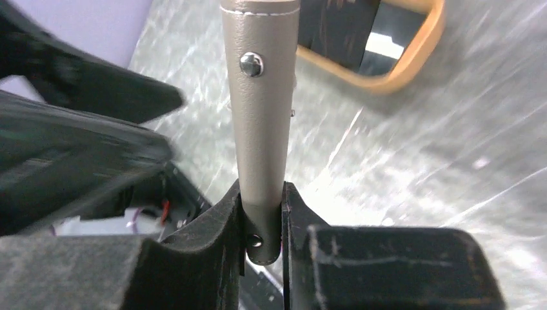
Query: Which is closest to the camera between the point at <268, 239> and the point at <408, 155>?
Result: point at <268, 239>
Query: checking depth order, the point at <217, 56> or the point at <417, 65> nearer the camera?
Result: point at <417, 65>
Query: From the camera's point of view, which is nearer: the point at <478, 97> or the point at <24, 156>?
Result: point at <24, 156>
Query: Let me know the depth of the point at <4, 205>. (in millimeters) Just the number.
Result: 106
